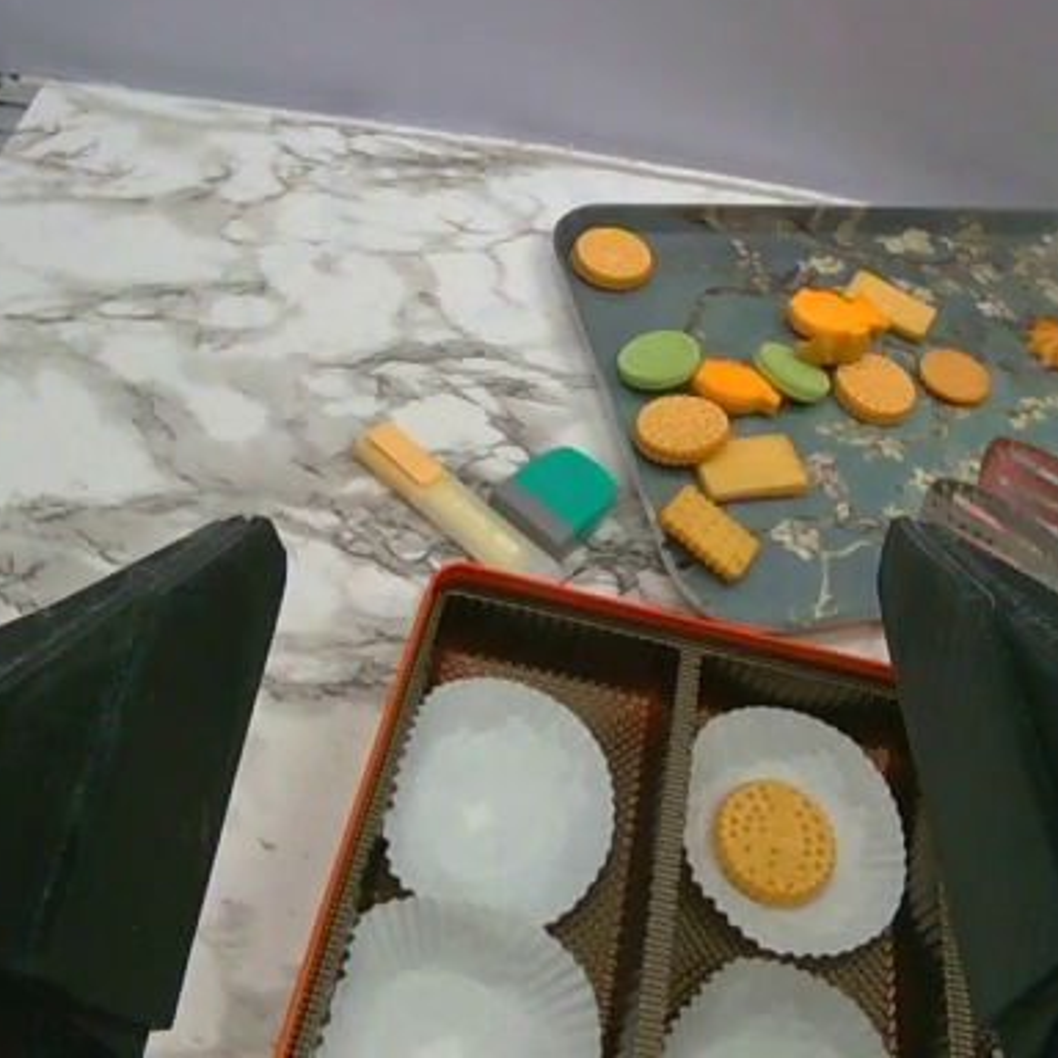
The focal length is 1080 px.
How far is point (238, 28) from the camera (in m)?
0.670
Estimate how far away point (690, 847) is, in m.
0.404
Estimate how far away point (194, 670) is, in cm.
11.8
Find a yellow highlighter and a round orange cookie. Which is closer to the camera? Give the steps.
Yellow highlighter: at (387, 450), depth ≈ 50.9 cm
Round orange cookie: at (772, 836), depth ≈ 41.6 cm
Comparison: 41.6 < 50.9
Answer: round orange cookie
